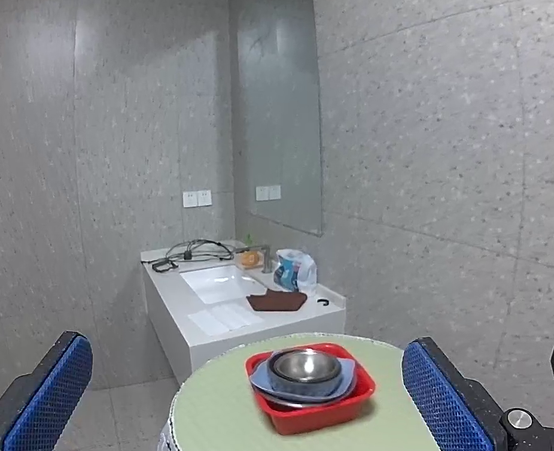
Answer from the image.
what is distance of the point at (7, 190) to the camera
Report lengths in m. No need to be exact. 1.65 m.
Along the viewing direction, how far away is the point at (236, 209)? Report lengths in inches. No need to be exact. 90 in.
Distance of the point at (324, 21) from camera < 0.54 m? No.
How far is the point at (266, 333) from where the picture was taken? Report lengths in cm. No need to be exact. 123 cm.
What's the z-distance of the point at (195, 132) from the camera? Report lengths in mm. 2129 mm.
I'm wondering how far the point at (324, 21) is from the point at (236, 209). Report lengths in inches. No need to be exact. 51 in.
